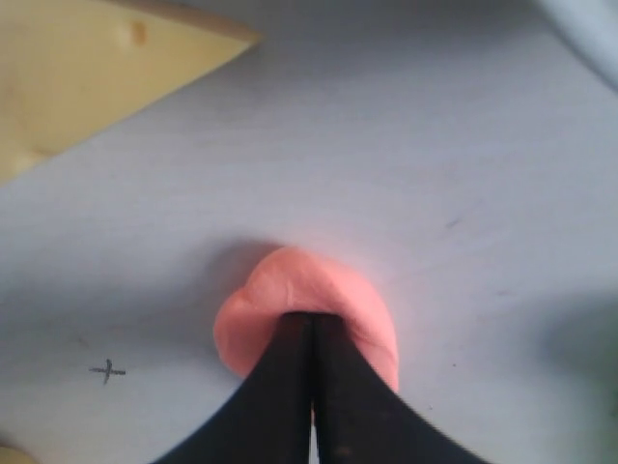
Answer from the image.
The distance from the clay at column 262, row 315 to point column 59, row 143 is 0.060 m.
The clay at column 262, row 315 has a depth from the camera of 0.118 m.
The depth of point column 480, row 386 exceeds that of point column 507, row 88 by 0.034 m.
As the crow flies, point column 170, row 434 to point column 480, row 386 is 0.096 m.
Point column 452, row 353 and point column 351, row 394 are 0.068 m apart.
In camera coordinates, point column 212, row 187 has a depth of 0.117 m.
